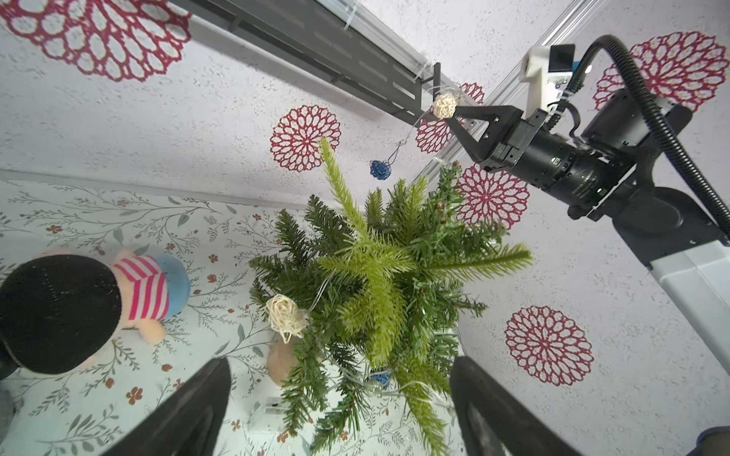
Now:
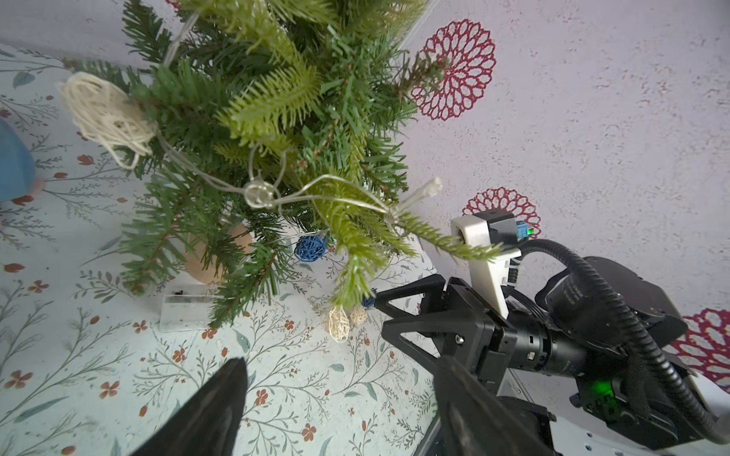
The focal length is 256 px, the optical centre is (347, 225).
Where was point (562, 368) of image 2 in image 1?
moved
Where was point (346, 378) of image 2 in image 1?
out of view
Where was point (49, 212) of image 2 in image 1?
[189, 322]
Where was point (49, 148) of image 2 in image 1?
[192, 270]
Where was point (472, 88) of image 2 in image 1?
[509, 212]
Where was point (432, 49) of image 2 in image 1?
[471, 177]
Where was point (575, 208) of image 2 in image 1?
[628, 341]
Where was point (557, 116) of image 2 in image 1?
[594, 248]
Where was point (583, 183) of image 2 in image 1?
[632, 317]
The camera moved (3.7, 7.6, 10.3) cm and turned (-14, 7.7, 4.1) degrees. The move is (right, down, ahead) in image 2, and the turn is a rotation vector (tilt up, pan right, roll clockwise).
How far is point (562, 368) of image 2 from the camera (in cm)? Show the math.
Same point in image 1: it moved, so can't triangulate
Depth by eye ≈ 20.5 cm
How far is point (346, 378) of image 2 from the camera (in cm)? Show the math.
Same point in image 1: out of view, so can't triangulate
Depth by eye ≈ 37.2 cm
